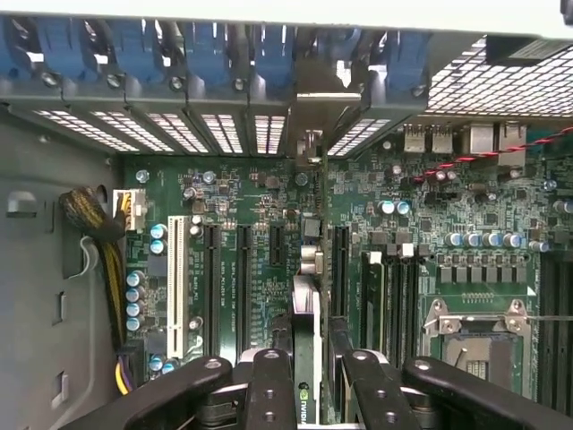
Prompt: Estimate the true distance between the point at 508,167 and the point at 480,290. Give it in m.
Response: 0.084 m

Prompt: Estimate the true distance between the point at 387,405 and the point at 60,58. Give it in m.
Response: 0.128 m

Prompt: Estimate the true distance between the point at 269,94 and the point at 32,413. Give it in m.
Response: 0.161 m

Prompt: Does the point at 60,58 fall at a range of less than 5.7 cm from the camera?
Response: no

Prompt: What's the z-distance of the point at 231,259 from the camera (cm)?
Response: 22.4 cm

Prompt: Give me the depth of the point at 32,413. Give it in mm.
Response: 145 mm

